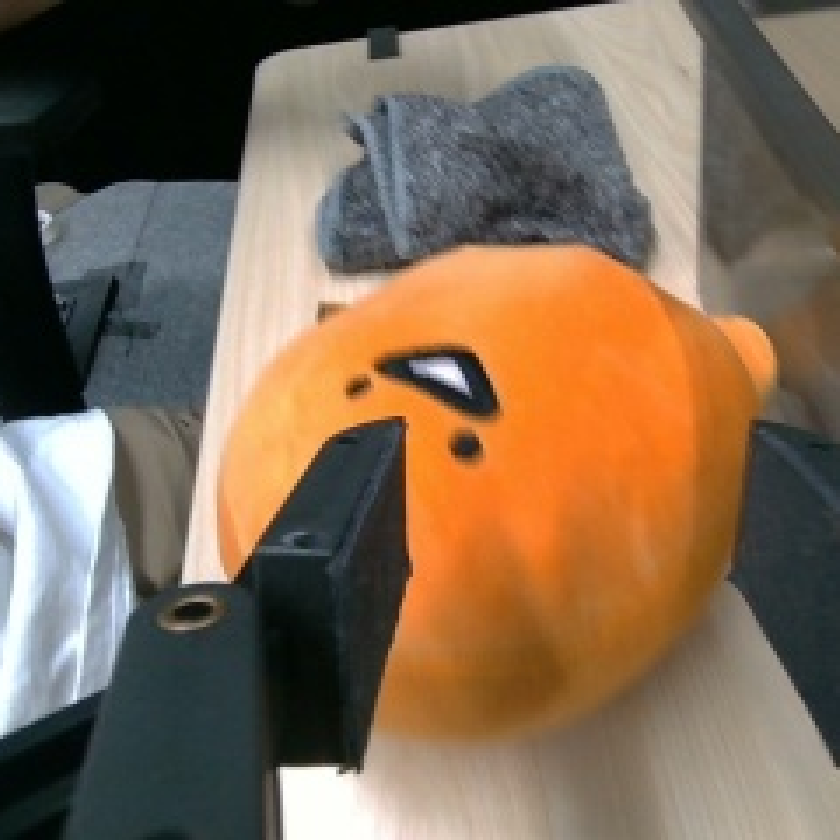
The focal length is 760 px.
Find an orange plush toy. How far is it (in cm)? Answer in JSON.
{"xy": [575, 393], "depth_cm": 15.5}
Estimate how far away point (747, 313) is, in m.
0.260
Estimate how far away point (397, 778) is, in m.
0.203
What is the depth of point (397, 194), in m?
0.324
